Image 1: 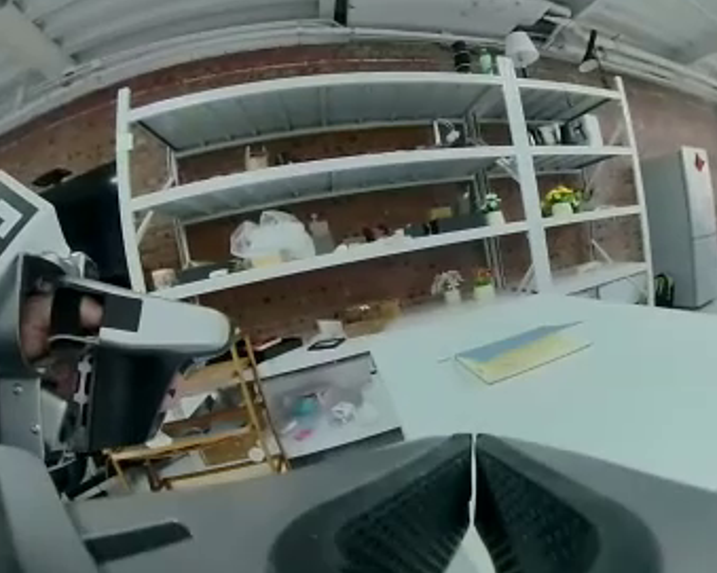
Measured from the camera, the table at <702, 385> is 0.23 m away.
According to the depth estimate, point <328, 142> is 2.09 m from the camera.
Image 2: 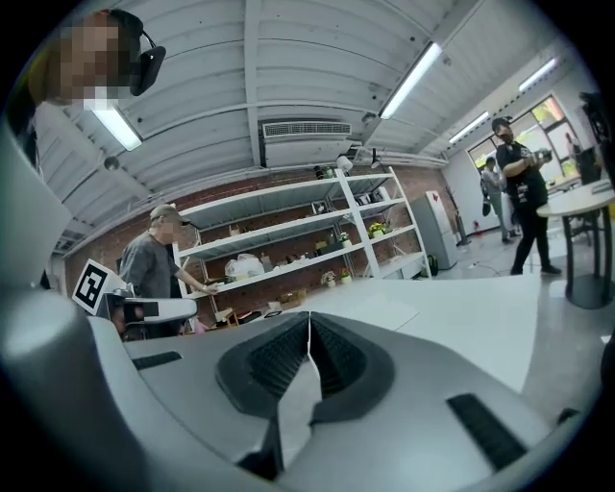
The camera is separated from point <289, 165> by 2.22 m.
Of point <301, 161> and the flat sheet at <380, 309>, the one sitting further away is point <301, 161>.
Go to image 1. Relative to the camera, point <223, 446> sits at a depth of 1.45 m.
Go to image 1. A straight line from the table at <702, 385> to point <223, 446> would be 1.72 m long.
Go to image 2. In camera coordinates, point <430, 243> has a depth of 2.38 m.
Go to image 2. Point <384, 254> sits 2.45 m from the camera.
